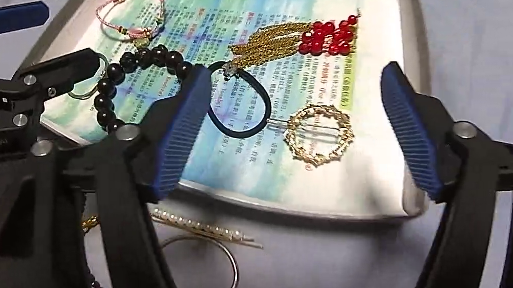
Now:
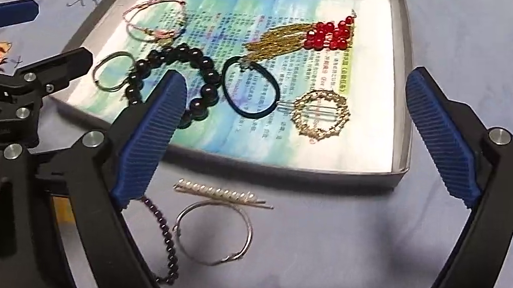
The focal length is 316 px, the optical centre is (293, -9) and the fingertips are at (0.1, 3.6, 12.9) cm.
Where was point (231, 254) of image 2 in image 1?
out of view
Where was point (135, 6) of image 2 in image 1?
[111, 0]
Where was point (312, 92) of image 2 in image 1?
[309, 108]
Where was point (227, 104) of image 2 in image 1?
[208, 119]
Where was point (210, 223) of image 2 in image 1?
[191, 260]
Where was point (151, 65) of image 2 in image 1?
[125, 70]
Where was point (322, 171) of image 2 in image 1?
[320, 206]
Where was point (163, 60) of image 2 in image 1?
[137, 64]
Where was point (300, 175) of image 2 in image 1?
[294, 210]
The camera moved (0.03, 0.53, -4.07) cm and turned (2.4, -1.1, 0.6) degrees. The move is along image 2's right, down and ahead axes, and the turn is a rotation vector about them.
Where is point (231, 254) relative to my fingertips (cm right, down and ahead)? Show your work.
Match in image 1: out of view, so can't triangulate
Estimated depth ≈ 13.2 cm
Right of the camera ≈ -3.6 cm
Down from the camera ≈ 15.2 cm
From the fingertips = (right, down, depth) − fingertips = (-3.6, 15.2, 13.2) − (0.1, 3.6, 12.9) = (-3.7, 11.6, 0.3) cm
Between the fingers? no
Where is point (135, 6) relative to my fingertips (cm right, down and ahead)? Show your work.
Match in image 1: (111, 0)
Lens distortion: too large to triangulate
Estimated depth ≈ 31.8 cm
Right of the camera ≈ -17.5 cm
Down from the camera ≈ 1.7 cm
From the fingertips = (right, down, depth) − fingertips = (-17.5, 1.7, 31.8) − (0.1, 3.6, 12.9) = (-17.6, -1.9, 18.9) cm
Between the fingers? no
